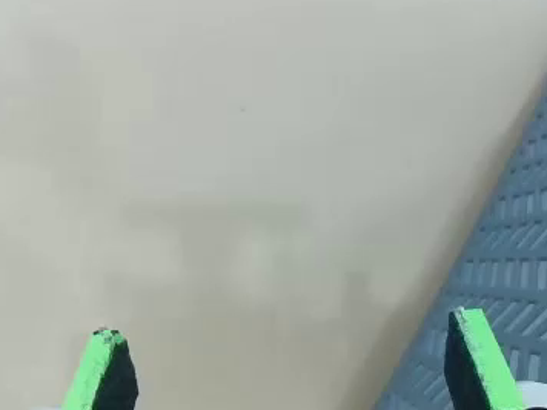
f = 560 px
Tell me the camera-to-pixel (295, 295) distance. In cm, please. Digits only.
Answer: 24.7
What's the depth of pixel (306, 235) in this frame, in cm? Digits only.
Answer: 24.9
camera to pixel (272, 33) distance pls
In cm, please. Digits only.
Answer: 25.6
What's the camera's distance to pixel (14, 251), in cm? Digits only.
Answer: 23.2
